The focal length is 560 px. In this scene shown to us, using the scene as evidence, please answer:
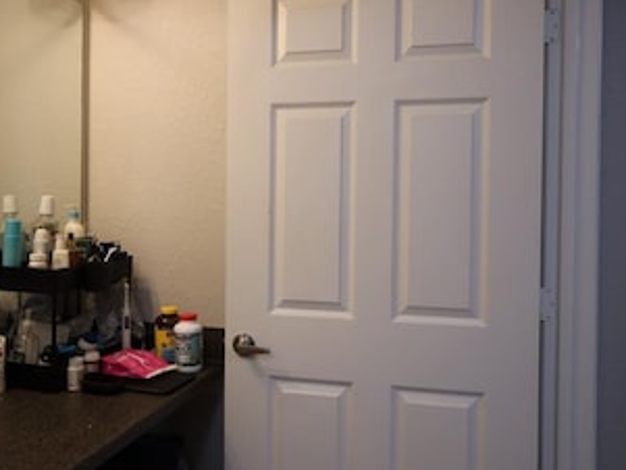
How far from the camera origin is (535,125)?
150 cm

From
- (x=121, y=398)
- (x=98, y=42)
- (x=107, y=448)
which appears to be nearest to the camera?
(x=107, y=448)

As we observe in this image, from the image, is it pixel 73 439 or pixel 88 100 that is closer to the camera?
pixel 73 439

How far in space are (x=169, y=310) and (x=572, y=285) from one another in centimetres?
116

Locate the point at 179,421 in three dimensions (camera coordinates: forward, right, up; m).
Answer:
(1.88, -0.45, -0.61)

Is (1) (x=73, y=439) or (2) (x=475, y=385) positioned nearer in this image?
(1) (x=73, y=439)

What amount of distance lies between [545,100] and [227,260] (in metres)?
0.99

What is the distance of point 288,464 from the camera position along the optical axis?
168cm

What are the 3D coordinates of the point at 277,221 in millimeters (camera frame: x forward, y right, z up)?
(1645, -109, 43)

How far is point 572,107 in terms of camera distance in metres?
1.53

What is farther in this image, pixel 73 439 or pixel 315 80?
pixel 315 80

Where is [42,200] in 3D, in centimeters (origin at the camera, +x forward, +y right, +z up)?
(168, -84, 11)

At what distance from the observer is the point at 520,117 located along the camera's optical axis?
1.51m

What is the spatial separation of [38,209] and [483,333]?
53.8 inches

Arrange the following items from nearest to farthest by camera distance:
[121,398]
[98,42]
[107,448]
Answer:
[107,448], [121,398], [98,42]

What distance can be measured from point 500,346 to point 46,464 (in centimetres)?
112

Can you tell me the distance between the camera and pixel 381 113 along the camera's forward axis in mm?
1562

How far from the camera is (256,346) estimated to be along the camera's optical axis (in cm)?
167

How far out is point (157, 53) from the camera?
182 centimetres

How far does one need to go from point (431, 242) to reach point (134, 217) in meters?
0.98

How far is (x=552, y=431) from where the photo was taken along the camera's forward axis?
5.19 ft

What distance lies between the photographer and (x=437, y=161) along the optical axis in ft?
5.09

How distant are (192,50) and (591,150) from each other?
1215 millimetres
